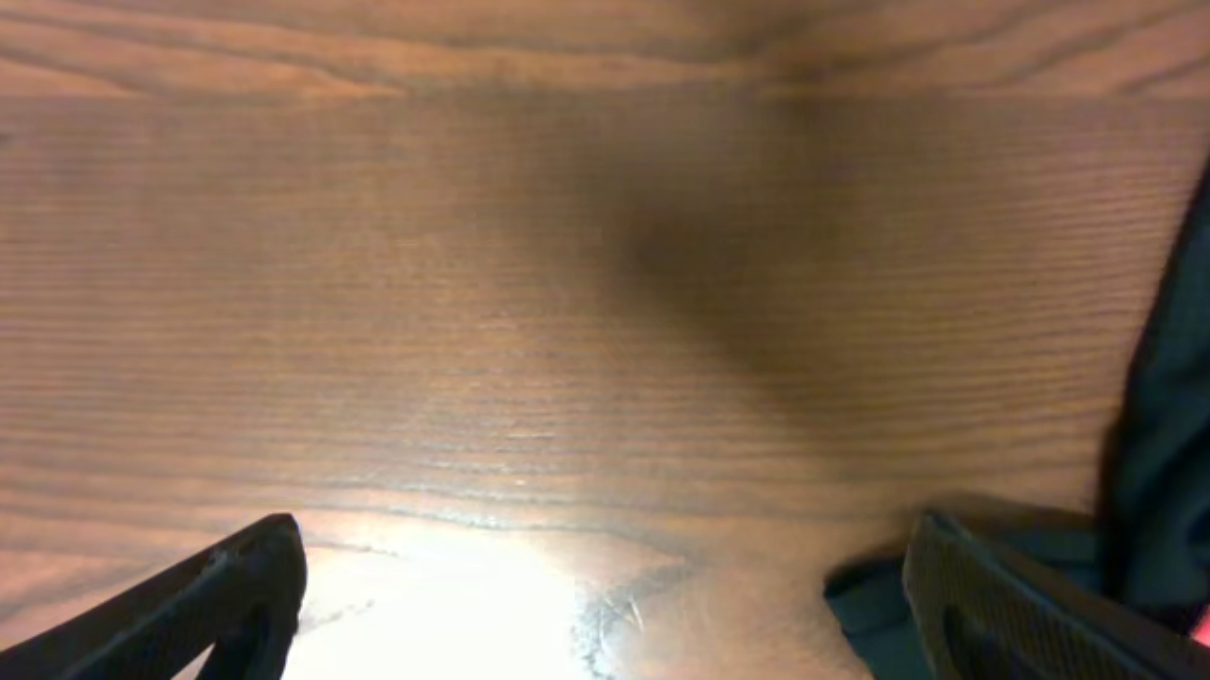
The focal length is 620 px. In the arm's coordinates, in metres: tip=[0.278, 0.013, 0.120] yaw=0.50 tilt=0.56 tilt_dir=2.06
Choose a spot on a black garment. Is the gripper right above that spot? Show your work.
Black garment: pixel (1140, 563)
Where the gripper would land: (598, 479)
Gap right in the image ≈ 0.198 m
Gap up in the image ≈ -0.030 m
Image right, in the arm's axes = (cos(yaw), sin(yaw)) = (cos(0.50), sin(0.50)) = (0.878, 0.479)
Image up, in the arm's axes = (-sin(yaw), cos(yaw)) = (-0.479, 0.878)
Move = gap right · image right + gap up · image up = 0.198 · (0.878, 0.479) + (-0.030) · (-0.479, 0.878) = (0.188, 0.069) m
Goal = tip + move = (0.278, 0.013) + (0.188, 0.069) = (0.466, 0.082) m
Distance to move = √(0.188² + 0.069²) = 0.200 m
Lined up (within 0.02 m)? 0.200 ≥ 0.02, so no
